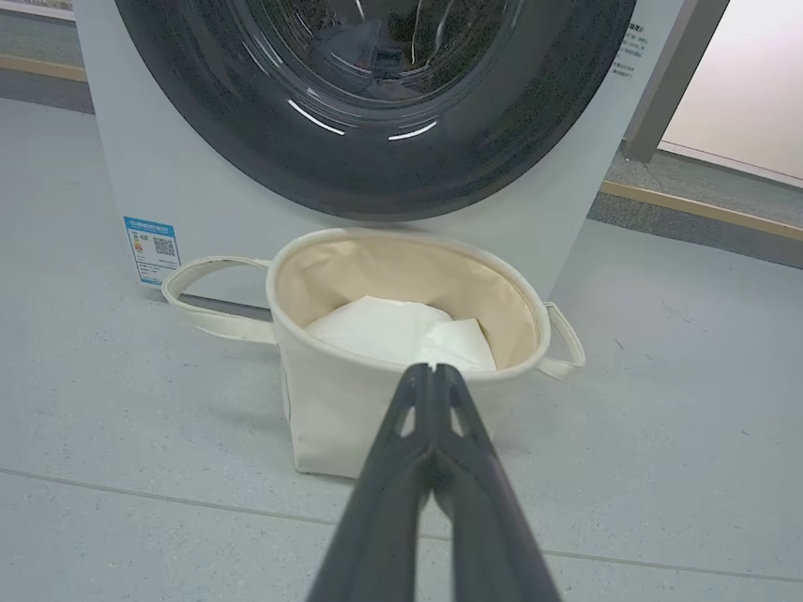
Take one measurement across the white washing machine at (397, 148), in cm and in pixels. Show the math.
True span ≈ 62.1 cm
Opposite edges: (104, 148), (615, 148)
Apparent span = 615 - 104 = 511 px
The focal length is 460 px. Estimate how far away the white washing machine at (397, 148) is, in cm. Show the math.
Depth = focal length * true span / apparent span = 460 * 62.1 / 511 = 55.9 cm
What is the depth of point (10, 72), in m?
1.206
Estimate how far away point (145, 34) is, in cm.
44.0
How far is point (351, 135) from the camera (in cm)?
52.1
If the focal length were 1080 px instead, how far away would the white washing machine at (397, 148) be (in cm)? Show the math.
Depth = focal length * true span / apparent span = 1080 * 62.1 / 511 = 131.2 cm
